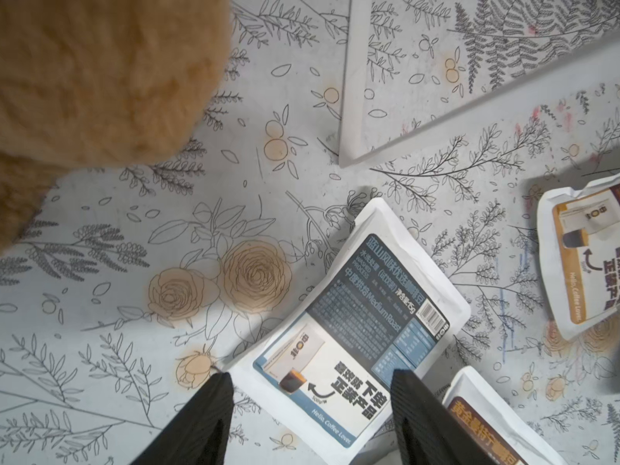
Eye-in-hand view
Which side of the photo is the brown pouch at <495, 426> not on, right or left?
left

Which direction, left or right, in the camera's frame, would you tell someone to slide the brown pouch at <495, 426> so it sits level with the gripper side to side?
left

